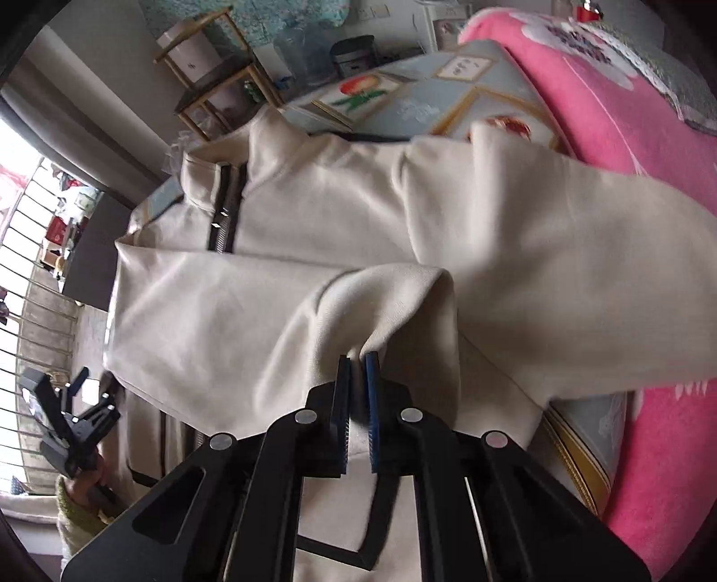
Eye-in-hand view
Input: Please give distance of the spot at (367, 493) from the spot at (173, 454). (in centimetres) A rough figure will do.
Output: 18 centimetres
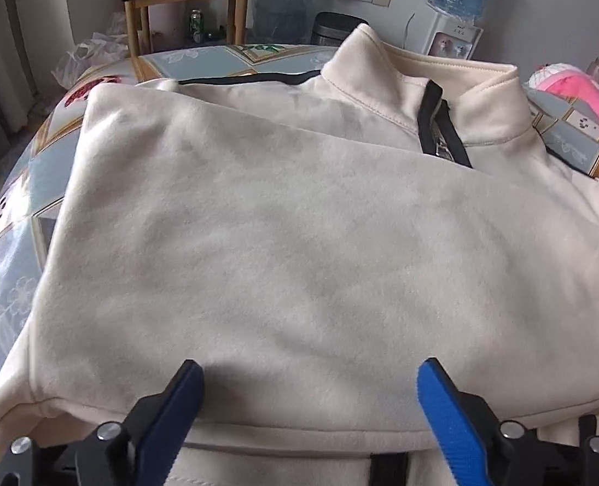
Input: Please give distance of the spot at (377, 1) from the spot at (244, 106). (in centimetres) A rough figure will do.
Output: 162 centimetres
